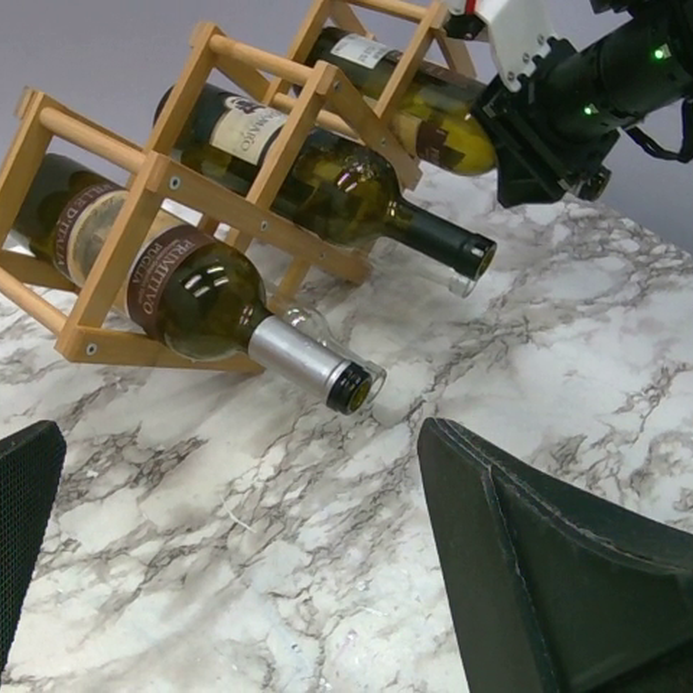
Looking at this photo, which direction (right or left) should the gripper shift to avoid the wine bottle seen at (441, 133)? left
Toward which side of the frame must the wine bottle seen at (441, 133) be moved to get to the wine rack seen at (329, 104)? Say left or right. left
